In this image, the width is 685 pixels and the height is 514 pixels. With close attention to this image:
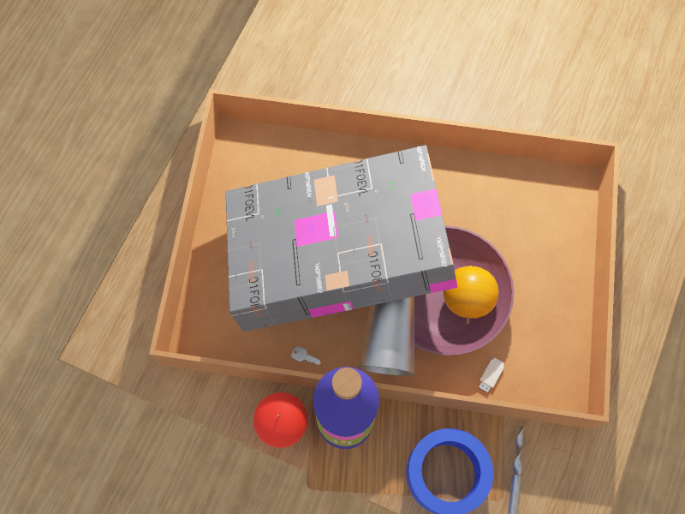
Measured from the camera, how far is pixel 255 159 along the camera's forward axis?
122.3cm

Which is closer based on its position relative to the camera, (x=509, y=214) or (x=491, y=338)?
(x=491, y=338)

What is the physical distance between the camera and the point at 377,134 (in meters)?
1.224

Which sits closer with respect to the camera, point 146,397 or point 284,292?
point 284,292

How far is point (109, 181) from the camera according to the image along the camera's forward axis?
6.634 feet

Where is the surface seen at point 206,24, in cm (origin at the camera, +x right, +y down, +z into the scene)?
(-36.7, -62.8, 217.2)

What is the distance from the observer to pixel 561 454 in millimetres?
1086

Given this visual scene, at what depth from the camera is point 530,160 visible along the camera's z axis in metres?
1.224

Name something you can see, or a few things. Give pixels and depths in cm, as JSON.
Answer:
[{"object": "cup", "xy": [389, 338], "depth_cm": 102.1}]

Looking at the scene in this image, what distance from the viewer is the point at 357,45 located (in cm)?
129.2

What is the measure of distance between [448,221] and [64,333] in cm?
110.0

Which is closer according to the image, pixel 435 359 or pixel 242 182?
pixel 435 359

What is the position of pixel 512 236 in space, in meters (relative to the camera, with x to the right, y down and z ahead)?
(0.251, -0.031, 1.185)

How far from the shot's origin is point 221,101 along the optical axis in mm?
1199

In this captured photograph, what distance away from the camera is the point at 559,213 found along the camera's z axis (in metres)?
1.196

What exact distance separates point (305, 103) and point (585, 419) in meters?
0.585

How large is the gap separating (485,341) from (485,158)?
0.983 ft

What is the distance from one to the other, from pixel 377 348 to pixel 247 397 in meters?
0.212
